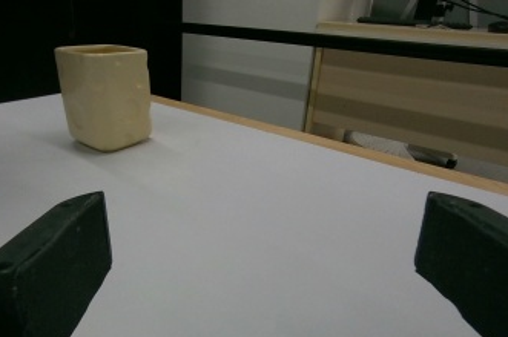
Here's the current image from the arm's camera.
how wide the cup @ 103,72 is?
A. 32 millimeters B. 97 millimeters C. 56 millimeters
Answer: B
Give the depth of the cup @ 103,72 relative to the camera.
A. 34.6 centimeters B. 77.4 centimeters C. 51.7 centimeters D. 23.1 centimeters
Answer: A
